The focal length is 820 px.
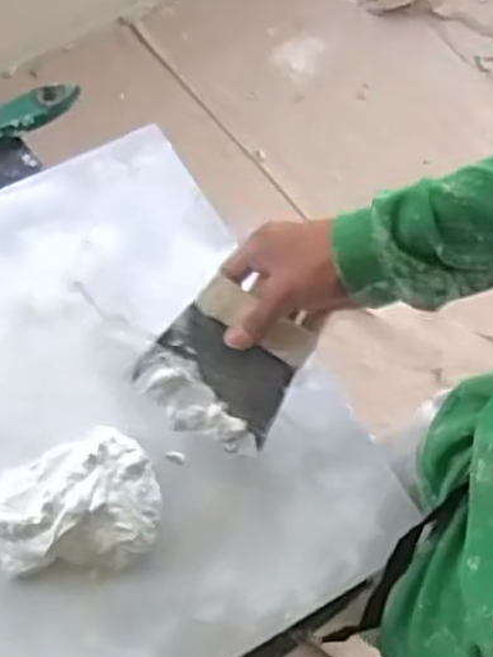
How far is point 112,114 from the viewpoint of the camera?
1.745 metres

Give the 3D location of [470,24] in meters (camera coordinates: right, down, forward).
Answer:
(0.492, -0.664, 1.926)

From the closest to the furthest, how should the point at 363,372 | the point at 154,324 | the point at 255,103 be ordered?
the point at 154,324
the point at 363,372
the point at 255,103

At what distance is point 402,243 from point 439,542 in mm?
189

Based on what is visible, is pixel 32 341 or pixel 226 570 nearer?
pixel 226 570

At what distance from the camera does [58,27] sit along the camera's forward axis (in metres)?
1.756

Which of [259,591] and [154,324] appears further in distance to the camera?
[154,324]

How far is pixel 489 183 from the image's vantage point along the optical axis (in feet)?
1.545

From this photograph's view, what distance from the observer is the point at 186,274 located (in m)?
0.654

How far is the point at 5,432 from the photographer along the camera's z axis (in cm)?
58.2

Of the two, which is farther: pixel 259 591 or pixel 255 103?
pixel 255 103

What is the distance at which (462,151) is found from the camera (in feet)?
6.070

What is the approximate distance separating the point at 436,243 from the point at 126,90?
137.7cm

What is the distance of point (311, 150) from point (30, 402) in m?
1.319

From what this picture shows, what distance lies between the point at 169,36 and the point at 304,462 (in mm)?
1404

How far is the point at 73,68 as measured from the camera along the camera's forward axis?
68.07 inches

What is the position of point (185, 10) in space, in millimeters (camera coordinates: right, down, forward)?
(-135, -674, 1835)

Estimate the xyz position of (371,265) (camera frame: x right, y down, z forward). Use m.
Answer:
(0.075, -0.036, 0.503)

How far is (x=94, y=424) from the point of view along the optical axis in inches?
23.23

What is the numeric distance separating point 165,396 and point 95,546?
113 millimetres

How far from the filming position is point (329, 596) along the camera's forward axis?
0.556 m

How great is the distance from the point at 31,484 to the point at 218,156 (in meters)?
1.262

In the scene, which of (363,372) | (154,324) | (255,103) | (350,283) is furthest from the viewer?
(255,103)
